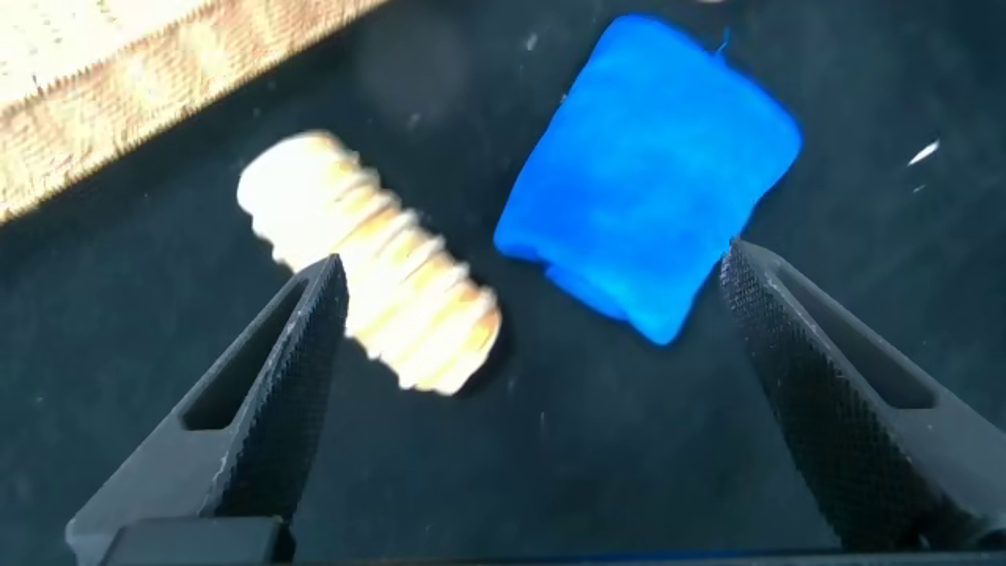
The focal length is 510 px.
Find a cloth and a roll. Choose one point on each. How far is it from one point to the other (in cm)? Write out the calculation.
Cloth: at (653, 158), depth: about 26.3 cm
Roll: at (370, 283), depth: about 23.6 cm
Offset across the image: about 15.4 cm
Depth offset = 26.3 - 23.6 = 2.7 cm
Distance = sqrt(offset across the image^2 + depth offset^2) = sqrt(15.4^2 + 2.7^2) = 15.6 cm
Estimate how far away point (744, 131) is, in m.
0.270
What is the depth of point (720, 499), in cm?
27.6
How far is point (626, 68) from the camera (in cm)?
27.1
